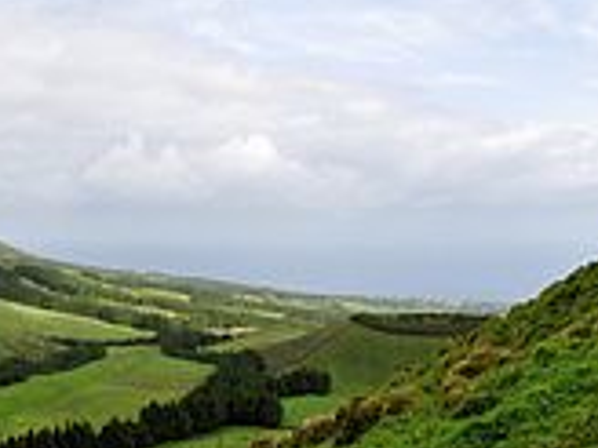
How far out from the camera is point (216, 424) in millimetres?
80351

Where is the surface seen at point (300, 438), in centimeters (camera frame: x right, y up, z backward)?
(-5, -337, -2596)

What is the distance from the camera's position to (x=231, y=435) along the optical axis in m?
73.1

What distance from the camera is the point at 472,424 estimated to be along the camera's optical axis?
2223 centimetres

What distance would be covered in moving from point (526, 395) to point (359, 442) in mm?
2882

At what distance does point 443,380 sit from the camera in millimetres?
27857

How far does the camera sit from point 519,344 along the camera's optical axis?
30.5 m

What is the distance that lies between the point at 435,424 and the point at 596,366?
225 cm

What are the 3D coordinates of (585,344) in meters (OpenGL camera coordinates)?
(4.18, -1.84, -26.49)

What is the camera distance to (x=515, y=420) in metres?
22.0

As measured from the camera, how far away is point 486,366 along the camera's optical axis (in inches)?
1123

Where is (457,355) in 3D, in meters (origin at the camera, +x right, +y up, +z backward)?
(2.74, -2.42, -31.28)

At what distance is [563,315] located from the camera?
32964 millimetres

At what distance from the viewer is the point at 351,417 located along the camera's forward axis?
26.4 m

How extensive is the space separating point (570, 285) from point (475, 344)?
440 cm
